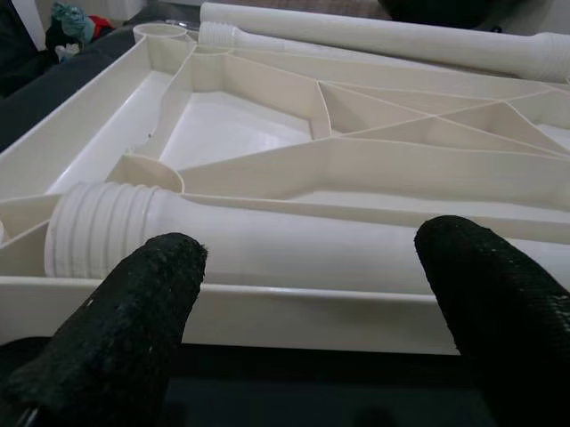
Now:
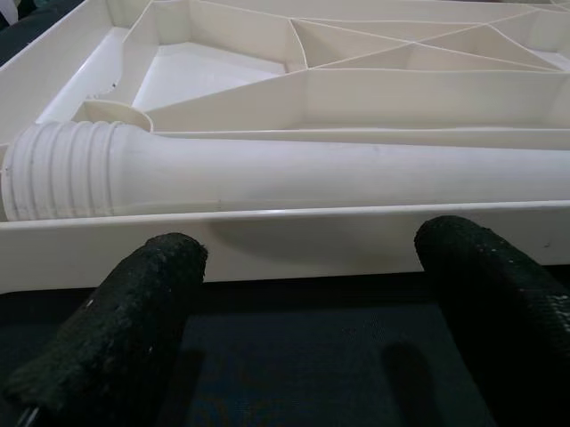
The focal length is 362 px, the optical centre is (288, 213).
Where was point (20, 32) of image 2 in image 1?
[67, 72]
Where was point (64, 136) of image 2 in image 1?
[107, 200]
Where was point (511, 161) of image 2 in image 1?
hidden
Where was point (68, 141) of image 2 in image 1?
[110, 205]
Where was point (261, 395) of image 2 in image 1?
out of view
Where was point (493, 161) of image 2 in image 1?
hidden
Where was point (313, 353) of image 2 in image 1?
out of view
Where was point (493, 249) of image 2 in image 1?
on the gripper
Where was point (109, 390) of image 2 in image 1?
on the gripper
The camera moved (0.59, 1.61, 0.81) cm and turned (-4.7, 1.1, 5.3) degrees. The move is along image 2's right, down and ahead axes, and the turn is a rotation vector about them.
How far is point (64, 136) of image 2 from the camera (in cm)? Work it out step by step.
Same point in image 1: (107, 200)
Lens distortion: small
With the camera's turn undone = (107, 200) rotated by (4.7, -1.1, -5.3) degrees = (96, 187)
Shift in y = 187 − 136 = 51 px
Pixels from centre = 187 − 213 = -26 px
Depth = (focal length × move down − pixels from centre × move ahead) / shift = (362 × 1.61 − (-26) × 0.81) / 51 = (582.82 − (-21.06)) / 51 = 603.88 / 51 = 11.8 cm
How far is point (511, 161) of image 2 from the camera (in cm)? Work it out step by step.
Same point in image 1: hidden, so can't triangulate
Estimated depth ≈ 13.9 cm
